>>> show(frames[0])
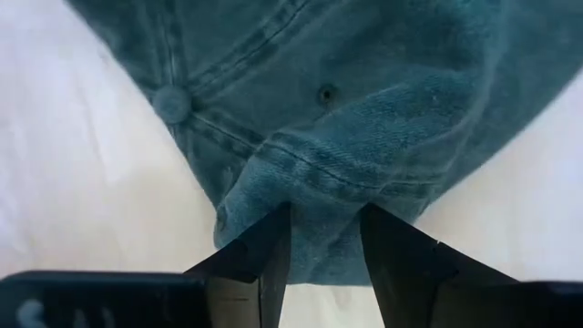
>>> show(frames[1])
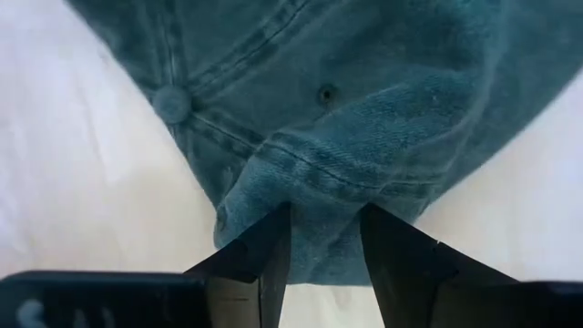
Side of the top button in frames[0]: left.
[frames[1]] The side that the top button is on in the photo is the left.
